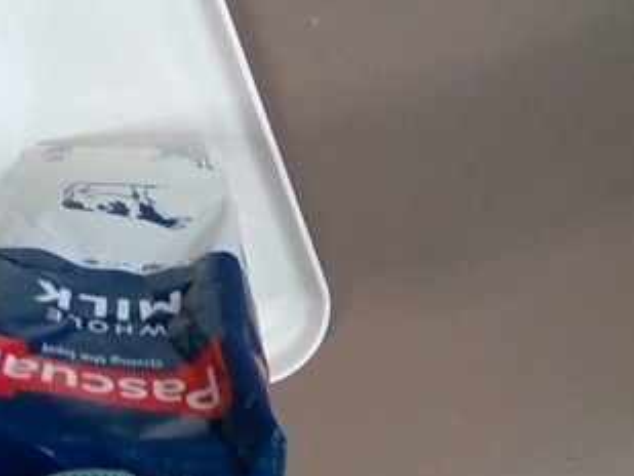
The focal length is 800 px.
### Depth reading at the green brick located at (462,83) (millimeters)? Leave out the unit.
no green brick in view

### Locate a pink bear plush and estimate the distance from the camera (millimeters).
pink bear plush not visible

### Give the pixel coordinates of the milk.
(89,386)

